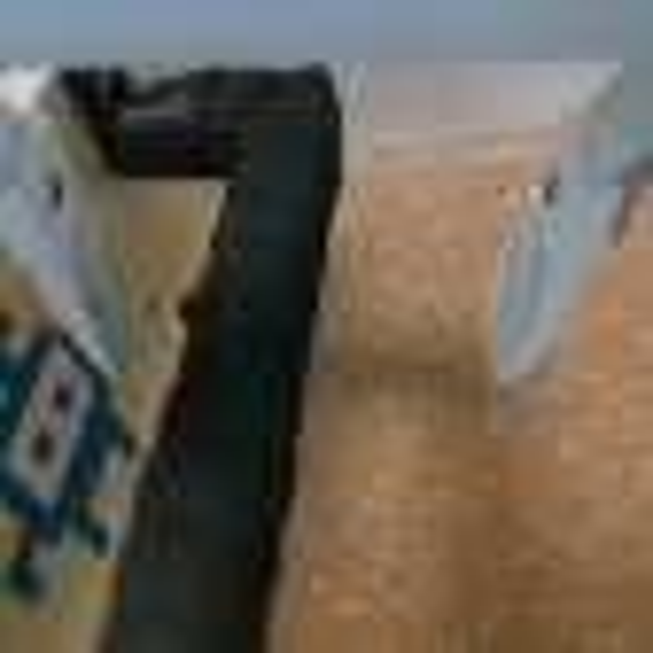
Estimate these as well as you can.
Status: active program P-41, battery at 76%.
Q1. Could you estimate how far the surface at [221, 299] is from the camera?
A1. 19 centimetres

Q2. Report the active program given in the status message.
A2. The active program is P-41.

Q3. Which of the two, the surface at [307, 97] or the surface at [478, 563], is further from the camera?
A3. the surface at [478, 563]

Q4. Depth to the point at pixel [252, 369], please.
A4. 18 centimetres

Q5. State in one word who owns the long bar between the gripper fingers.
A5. Unknown

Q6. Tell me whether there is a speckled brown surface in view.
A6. Yes, there is.

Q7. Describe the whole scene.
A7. Two pale grey gripper fingers reach in from the left and right edges, with a long, black, ridged bar running between them. To the right is a speckled, cork-like brown surface, and to the left is a light wood-coloured surface with a blocky dark teal design. A blurry blue-grey band crosses the top.

